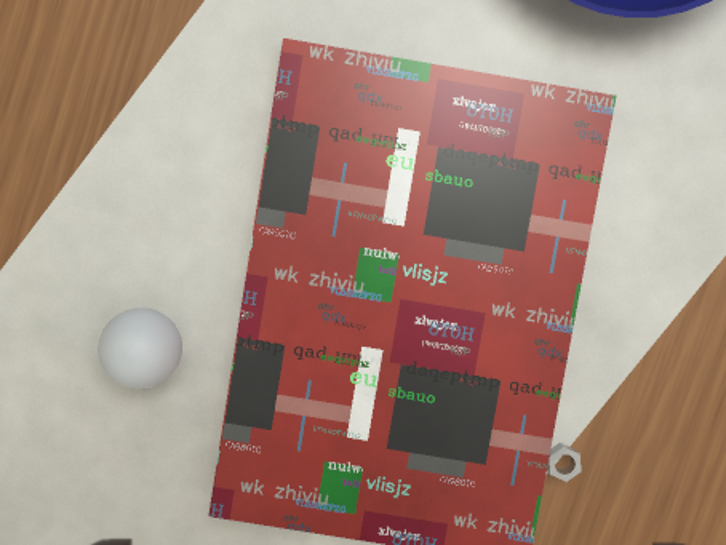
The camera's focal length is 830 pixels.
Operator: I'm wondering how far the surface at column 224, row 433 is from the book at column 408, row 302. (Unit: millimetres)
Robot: 115
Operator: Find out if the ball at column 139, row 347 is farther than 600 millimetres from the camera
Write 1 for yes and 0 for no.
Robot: 0
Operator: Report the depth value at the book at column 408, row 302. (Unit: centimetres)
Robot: 41.4
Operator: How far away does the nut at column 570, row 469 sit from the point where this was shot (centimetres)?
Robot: 42.6
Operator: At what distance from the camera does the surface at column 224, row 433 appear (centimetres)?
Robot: 42.1
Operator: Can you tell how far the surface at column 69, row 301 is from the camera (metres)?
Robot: 0.428
